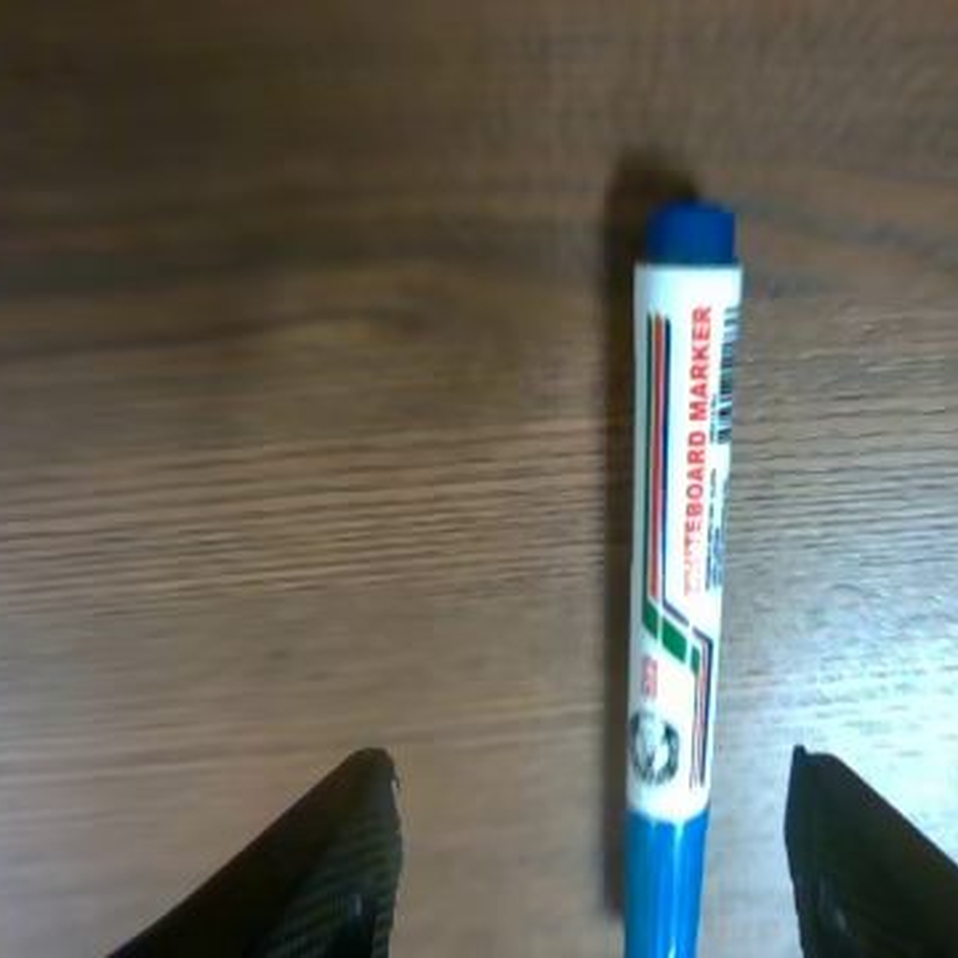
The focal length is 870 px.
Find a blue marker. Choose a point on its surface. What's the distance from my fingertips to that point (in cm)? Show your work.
Where the fingertips would meet: pixel (594, 793), depth ~ 9.5 cm
Blue marker: pixel (679, 533), depth ~ 13.5 cm
Forward = object depth - fingertip depth = 13.5 - 9.5 = 4.0 cm
Right of the fingertips ~ 1.3 cm
Down from the fingertips ~ -2.6 cm
Straight-line distance = sqrt(forward**2 + right**2 + down**2) = sqrt(4.0**2 + 1.3**2 + (-2.6)**2) = 4.9 cm
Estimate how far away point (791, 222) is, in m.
0.139
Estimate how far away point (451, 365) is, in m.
0.141
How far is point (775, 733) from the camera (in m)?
0.163
